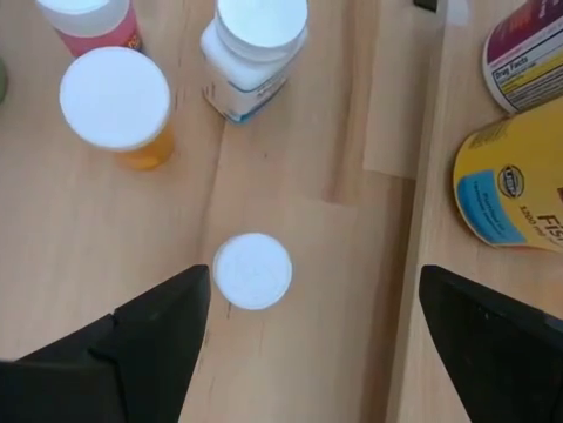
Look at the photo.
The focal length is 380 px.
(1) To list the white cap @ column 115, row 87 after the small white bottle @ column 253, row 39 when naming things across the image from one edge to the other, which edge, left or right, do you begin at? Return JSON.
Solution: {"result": "right"}
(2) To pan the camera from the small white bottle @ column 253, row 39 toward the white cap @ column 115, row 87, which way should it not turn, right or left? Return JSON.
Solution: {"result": "right"}
